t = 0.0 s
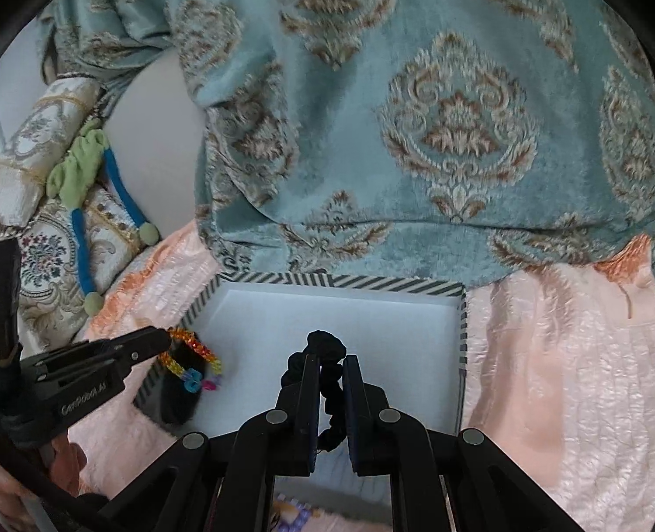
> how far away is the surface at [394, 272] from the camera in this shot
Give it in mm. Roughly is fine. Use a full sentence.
The camera's distance to the surface at [394, 272] comes out to 328 millimetres.
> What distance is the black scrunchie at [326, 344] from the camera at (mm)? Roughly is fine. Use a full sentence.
The estimated depth of the black scrunchie at [326, 344] from the camera is 124 millimetres.
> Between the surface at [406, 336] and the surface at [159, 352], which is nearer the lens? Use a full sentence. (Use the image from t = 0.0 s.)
Between the surface at [159, 352] and the surface at [406, 336], the one more in the foreground is the surface at [159, 352].
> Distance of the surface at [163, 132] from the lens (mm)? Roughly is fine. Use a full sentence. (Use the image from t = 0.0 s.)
Relative to the camera, the surface at [163, 132] sits at a depth of 497 millimetres.
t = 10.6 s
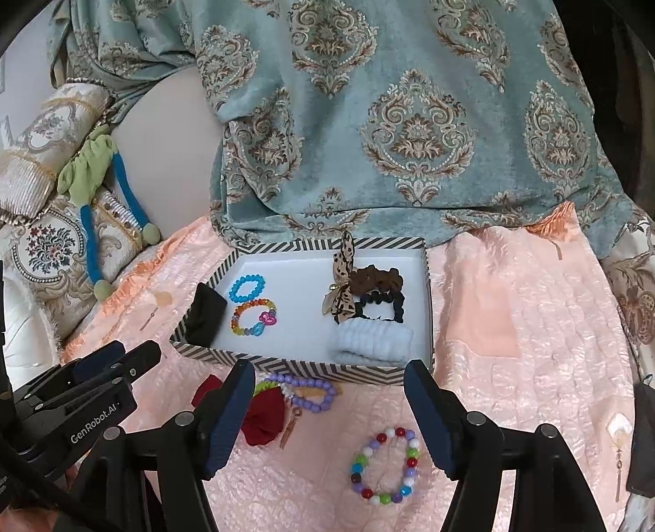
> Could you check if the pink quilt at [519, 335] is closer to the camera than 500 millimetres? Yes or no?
yes
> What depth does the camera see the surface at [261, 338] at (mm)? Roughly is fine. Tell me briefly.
The surface at [261, 338] is at a depth of 333 millimetres.
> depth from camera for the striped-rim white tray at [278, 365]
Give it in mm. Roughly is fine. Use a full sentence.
The depth at the striped-rim white tray at [278, 365] is 264 millimetres.
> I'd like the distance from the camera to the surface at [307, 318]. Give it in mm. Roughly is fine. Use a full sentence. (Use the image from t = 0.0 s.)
The z-distance from the camera to the surface at [307, 318] is 310 millimetres.
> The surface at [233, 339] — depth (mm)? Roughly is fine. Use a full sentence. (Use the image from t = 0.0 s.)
The camera sees the surface at [233, 339] at a depth of 312 millimetres.
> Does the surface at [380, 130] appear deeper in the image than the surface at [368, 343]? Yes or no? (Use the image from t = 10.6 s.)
yes
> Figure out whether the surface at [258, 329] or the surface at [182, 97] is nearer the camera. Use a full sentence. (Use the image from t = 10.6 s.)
Out of the surface at [182, 97] and the surface at [258, 329], closest to the camera is the surface at [258, 329].
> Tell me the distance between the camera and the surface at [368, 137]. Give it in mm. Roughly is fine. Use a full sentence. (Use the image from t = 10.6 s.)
Seen from the camera, the surface at [368, 137] lies at a depth of 465 millimetres.
